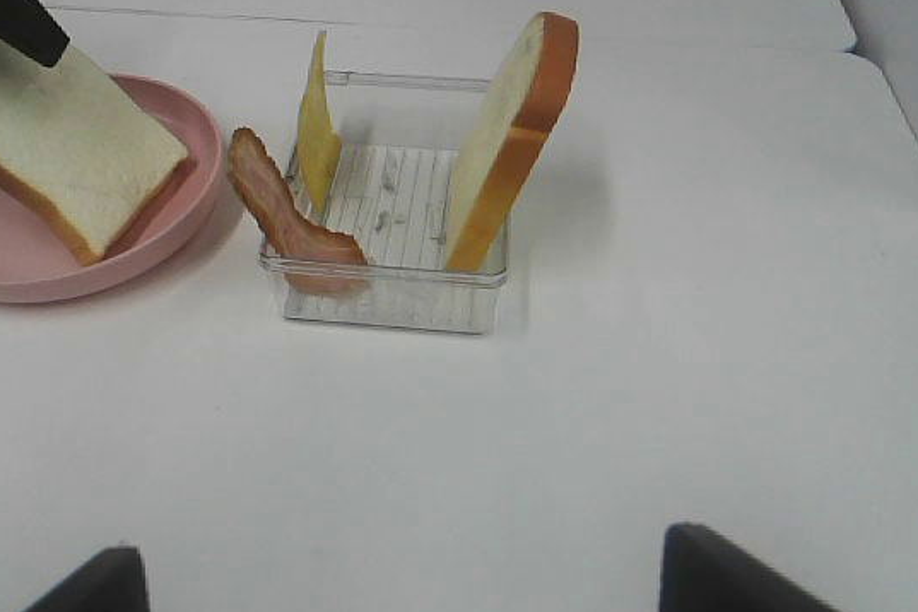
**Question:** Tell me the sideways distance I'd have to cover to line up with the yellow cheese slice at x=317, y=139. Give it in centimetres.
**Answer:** Estimate: 3.7 centimetres left.

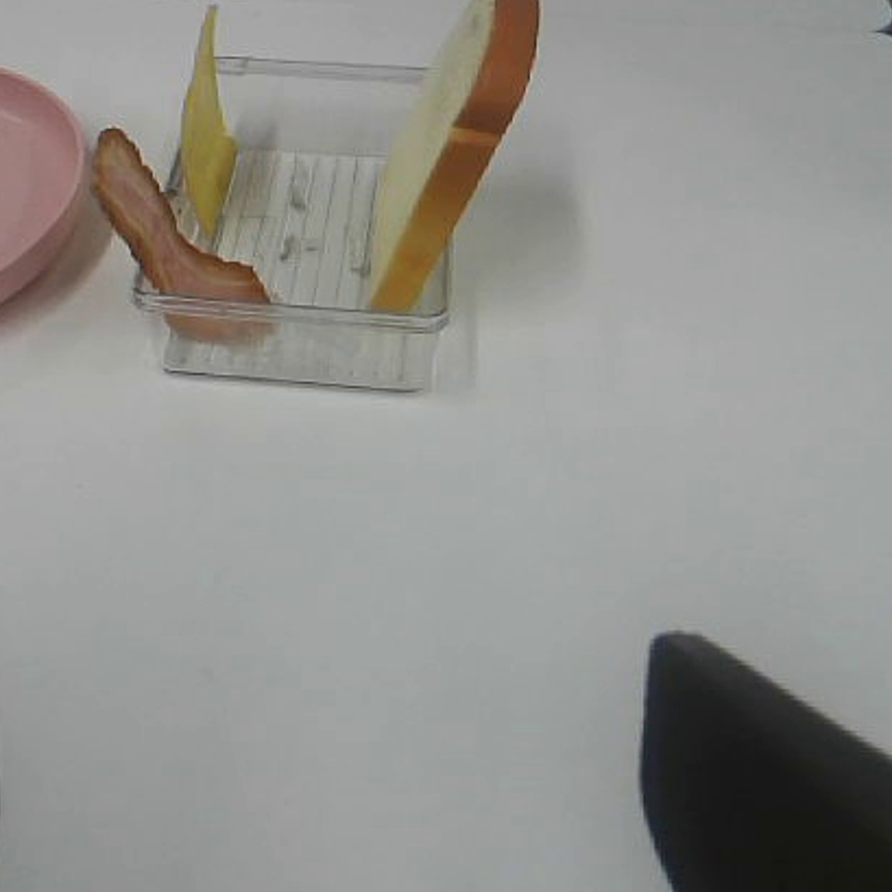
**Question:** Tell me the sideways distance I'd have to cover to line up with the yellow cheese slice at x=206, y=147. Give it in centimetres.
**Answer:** Estimate: 3.7 centimetres left.

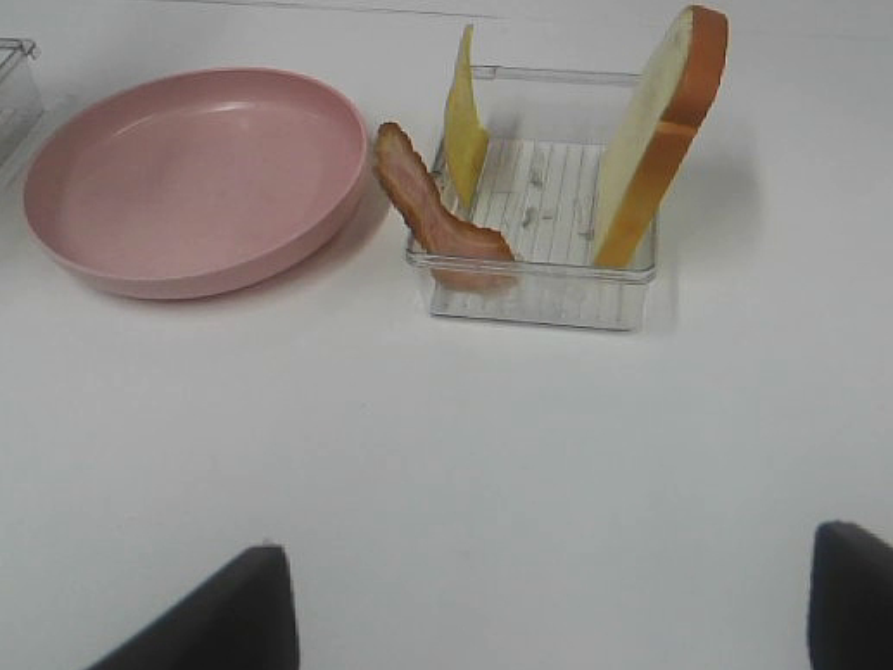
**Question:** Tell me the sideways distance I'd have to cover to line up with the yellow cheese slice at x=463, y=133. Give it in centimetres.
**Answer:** Estimate: 3.7 centimetres left.

